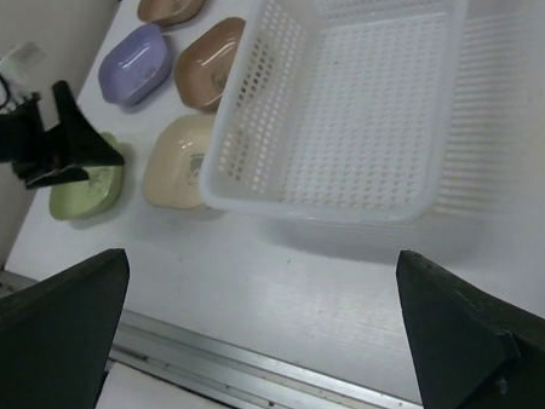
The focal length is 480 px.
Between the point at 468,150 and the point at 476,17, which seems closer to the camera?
the point at 468,150

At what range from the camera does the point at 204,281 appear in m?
0.615

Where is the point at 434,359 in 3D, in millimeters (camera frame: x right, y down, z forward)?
(39, 38, 114)

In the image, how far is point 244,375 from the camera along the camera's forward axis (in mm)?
542

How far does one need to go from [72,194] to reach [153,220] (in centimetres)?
20.3

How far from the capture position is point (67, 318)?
10.8 centimetres

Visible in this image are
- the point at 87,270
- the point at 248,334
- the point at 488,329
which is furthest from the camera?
the point at 248,334

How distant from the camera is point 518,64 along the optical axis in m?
0.511

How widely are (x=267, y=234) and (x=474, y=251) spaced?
242mm

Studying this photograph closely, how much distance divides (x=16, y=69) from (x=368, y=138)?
0.414m

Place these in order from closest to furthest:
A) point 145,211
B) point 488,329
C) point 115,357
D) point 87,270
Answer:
point 488,329 < point 87,270 < point 115,357 < point 145,211

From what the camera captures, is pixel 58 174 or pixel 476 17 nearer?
pixel 476 17

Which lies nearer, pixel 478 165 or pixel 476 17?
pixel 478 165

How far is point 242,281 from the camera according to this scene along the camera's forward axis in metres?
0.586

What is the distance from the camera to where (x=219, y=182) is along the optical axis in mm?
546

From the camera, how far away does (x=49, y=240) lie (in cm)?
80.6

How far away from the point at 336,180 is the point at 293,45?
207 millimetres

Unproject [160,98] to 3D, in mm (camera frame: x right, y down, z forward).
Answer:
(-188, -178, 797)

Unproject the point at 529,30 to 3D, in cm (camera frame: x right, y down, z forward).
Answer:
(28.7, -19.4, 51.9)

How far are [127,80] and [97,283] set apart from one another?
2.645ft

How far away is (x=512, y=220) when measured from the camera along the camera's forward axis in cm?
45.8

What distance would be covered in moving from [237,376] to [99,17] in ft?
2.753

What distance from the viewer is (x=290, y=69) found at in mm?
639
